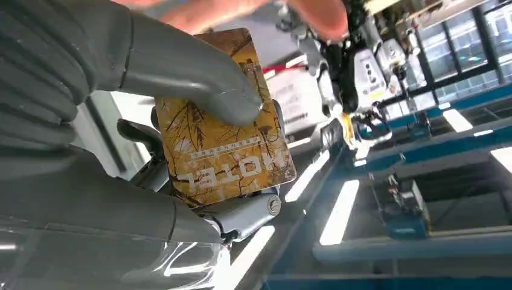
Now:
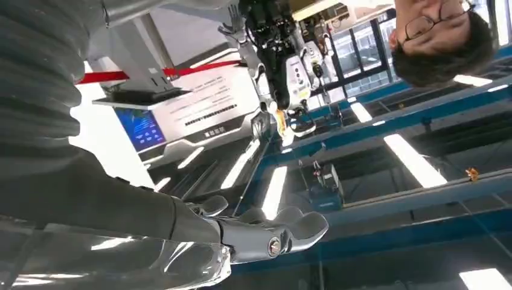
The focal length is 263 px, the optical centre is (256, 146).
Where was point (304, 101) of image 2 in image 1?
[377, 103]
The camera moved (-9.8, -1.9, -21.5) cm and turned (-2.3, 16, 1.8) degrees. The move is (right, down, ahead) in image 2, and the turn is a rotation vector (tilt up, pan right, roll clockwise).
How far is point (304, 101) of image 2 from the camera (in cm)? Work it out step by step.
Match in image 1: (377, 103)
Lens distortion: small
With the camera's turn undone = (377, 103) rotated by (2.3, -16, -1.8) degrees = (295, 94)
Disparity in x = 295 − 304 = -9 px, too small to triangulate
Depth ≈ 219.7 cm
